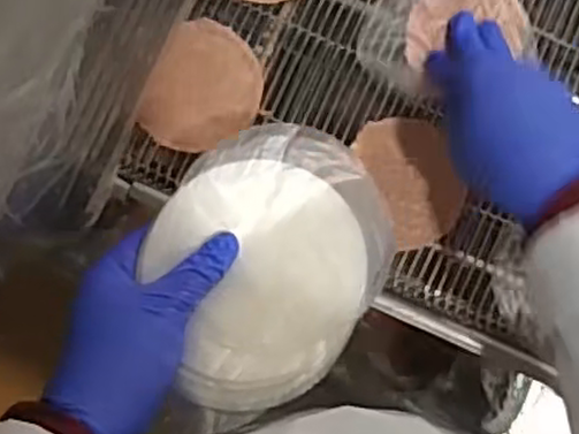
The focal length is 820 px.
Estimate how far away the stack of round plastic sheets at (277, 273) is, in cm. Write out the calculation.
Edge pixels: (263, 124), (261, 412)
True size ≈ 15.8 cm
Size in pixels = √((263 − 261)² + (412 − 124)²) = 288 px
Depth = focal length × true size / size in pixels = 820 × 15.8 / 288 = 45.0 cm
